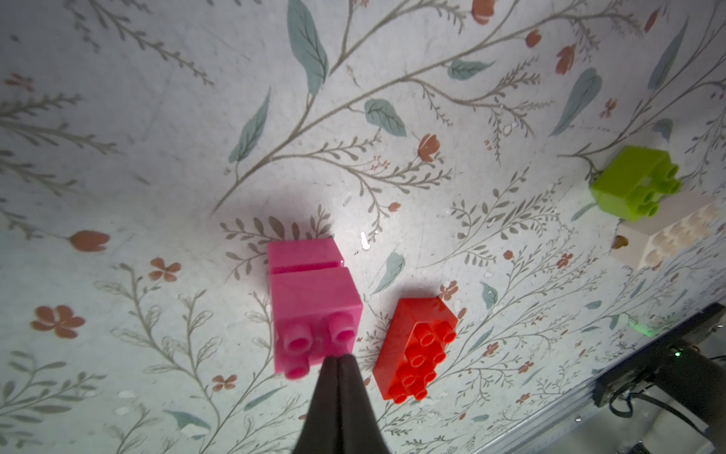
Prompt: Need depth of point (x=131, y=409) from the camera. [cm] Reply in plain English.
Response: Point (x=131, y=409) sits about 13.1 centimetres away.

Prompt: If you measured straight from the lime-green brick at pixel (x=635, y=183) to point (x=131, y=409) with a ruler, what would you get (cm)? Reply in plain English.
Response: I get 30.5 centimetres.

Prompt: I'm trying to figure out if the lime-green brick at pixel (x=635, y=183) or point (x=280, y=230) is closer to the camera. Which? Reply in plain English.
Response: The closer one is point (x=280, y=230).

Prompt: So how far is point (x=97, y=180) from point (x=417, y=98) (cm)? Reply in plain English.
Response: They're about 12.2 centimetres apart.

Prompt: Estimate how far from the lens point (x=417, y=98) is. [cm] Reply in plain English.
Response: I'd estimate 10.6 centimetres.

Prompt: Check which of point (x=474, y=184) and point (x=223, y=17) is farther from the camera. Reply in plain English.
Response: It would be point (x=474, y=184).

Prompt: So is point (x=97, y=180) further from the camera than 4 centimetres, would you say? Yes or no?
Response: yes

